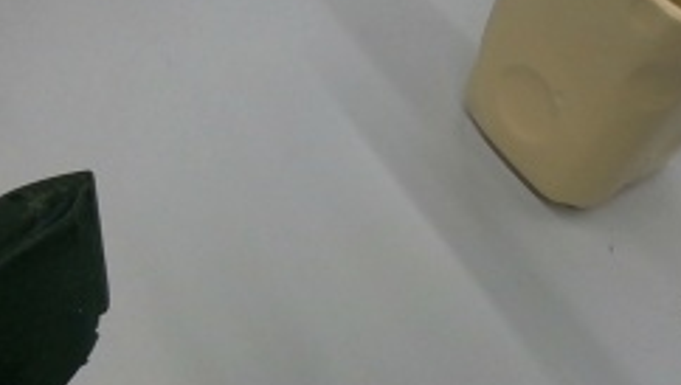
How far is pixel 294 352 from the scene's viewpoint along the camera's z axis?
0.221 meters

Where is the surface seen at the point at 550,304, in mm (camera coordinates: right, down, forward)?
(81, 43, 239)

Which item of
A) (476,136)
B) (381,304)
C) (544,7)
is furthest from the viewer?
(476,136)

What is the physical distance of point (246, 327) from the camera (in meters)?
0.224

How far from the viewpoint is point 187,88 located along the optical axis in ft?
0.923

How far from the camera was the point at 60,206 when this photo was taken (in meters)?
0.077

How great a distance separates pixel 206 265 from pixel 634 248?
0.175m

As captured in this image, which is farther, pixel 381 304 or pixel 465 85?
pixel 465 85

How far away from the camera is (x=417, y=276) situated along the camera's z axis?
240 mm

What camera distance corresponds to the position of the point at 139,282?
22.9 cm

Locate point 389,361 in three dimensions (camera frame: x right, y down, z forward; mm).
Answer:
(18, 60, 222)

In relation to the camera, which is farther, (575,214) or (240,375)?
(575,214)

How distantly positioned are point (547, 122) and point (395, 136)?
7.0 centimetres

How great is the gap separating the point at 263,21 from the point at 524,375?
0.206 metres

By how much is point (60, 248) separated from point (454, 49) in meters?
0.268

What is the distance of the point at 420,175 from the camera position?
267 millimetres

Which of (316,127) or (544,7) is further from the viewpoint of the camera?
(316,127)

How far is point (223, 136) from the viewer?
0.882 ft

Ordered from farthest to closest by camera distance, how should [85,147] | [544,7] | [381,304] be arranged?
[85,147] > [381,304] > [544,7]

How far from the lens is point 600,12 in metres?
0.190

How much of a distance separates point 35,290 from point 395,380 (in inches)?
6.60

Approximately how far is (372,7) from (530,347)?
190 millimetres

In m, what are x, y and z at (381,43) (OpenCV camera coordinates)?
(0.021, -0.076, 0.309)
